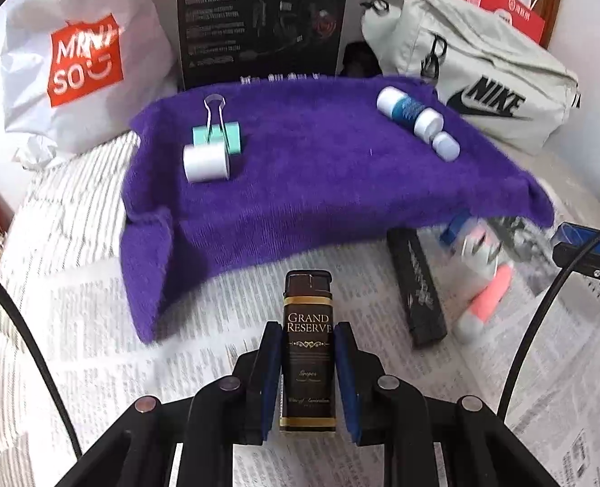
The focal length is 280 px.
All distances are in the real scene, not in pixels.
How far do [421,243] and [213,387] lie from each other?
0.16 m

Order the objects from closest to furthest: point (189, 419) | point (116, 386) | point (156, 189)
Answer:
point (189, 419)
point (116, 386)
point (156, 189)

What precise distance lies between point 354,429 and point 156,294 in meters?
0.10

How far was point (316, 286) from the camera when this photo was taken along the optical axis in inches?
5.10

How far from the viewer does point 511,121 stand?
29.0 centimetres

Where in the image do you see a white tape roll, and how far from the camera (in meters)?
(206, 161), 0.187 meters

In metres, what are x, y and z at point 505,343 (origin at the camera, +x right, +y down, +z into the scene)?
(0.133, 0.063, 0.136)

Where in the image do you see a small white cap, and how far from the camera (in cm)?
(446, 145), 24.0 cm

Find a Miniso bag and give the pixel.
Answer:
[81,63]

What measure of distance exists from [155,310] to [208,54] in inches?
12.16

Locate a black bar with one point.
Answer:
[416, 291]

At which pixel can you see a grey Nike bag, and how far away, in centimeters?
[484,80], 26.3 centimeters

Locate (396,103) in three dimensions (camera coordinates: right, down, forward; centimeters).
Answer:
(10.5, -15.8, 26.9)

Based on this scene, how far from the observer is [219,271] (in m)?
0.16

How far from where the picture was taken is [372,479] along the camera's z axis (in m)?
0.09

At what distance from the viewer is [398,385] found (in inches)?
2.82

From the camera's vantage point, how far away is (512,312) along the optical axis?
0.494 ft

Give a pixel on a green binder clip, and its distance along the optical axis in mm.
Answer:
[217,133], 221 mm

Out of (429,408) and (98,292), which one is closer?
(429,408)

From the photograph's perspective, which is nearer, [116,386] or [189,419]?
[189,419]

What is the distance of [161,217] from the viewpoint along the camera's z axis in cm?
12.8

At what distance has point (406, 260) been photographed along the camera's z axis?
0.16 meters

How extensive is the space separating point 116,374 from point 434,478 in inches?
5.99
